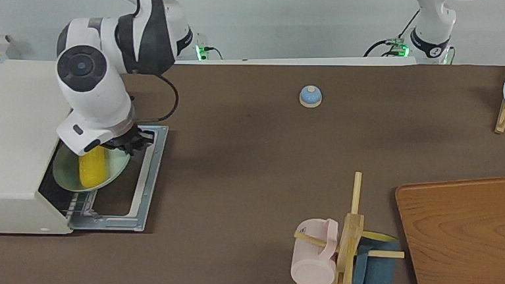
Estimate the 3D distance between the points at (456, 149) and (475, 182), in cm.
10.6
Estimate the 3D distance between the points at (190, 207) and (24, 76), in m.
0.47
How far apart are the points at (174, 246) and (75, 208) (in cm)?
24.0
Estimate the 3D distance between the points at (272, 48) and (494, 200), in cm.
132.9
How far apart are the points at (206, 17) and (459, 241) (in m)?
1.45
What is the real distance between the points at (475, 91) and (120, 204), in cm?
101.2
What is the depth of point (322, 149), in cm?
106.7
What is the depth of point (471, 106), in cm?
115.4
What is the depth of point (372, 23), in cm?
189.7
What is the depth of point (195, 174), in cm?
101.4
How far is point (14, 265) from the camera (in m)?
0.87
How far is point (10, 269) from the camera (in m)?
0.87
